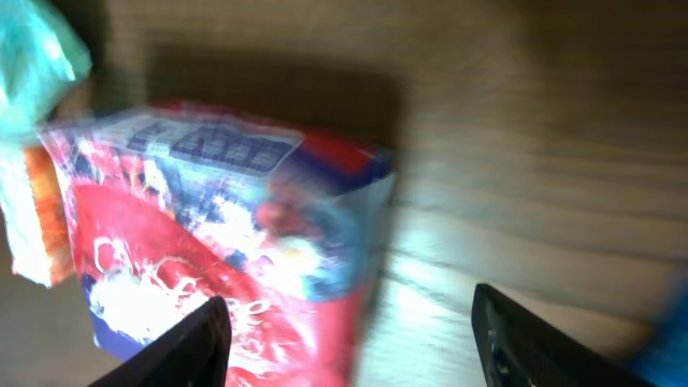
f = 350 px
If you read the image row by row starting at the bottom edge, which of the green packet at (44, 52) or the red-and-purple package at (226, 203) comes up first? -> the red-and-purple package
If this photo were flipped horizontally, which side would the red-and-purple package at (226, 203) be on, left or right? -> right
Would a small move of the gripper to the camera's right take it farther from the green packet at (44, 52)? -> yes
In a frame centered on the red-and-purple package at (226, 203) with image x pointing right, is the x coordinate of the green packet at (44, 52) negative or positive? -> negative
